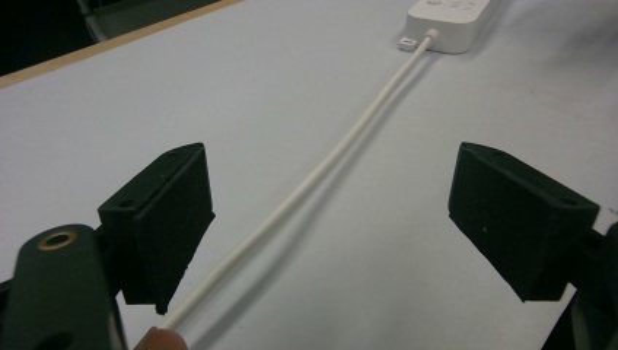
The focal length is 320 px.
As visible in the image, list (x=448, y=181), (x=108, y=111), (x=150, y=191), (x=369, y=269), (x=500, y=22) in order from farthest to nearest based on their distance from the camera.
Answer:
1. (x=500, y=22)
2. (x=108, y=111)
3. (x=448, y=181)
4. (x=369, y=269)
5. (x=150, y=191)

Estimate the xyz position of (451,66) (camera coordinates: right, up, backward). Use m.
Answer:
(0.137, 0.105, -0.303)

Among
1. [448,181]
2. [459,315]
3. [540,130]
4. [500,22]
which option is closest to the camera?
[459,315]

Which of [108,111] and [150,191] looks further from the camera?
[108,111]

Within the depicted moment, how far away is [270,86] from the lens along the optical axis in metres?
0.31

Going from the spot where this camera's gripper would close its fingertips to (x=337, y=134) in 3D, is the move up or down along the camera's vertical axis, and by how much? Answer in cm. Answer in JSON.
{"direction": "up", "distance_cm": 2.7}

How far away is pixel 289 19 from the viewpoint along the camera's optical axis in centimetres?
42.6

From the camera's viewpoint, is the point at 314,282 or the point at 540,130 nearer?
the point at 314,282

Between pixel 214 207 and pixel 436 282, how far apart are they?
13.9cm

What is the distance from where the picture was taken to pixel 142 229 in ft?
0.23

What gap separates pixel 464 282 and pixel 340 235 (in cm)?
6.8

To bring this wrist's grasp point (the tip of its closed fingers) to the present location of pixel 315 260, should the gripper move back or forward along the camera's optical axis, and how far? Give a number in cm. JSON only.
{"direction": "forward", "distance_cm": 6.6}

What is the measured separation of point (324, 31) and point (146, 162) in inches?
10.41

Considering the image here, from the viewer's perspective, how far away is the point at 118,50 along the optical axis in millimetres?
404

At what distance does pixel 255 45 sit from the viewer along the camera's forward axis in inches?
14.82

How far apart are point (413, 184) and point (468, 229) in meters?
0.11

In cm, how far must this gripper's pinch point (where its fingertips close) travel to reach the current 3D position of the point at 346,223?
9.0

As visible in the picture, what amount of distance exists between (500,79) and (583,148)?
0.10 metres

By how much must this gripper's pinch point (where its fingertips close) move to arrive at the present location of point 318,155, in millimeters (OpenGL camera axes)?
(2, 10, -126)

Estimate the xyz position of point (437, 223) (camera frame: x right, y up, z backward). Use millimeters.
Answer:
(75, -28, -183)

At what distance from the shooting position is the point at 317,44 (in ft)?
1.20

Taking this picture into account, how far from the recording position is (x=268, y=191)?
0.21m

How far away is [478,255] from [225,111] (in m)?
0.23

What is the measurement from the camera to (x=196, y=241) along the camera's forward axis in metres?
0.09

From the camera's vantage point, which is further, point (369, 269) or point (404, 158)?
point (404, 158)

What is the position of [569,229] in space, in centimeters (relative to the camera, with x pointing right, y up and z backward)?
(5.7, -1.2, -6.9)

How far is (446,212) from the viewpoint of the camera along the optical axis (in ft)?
0.62
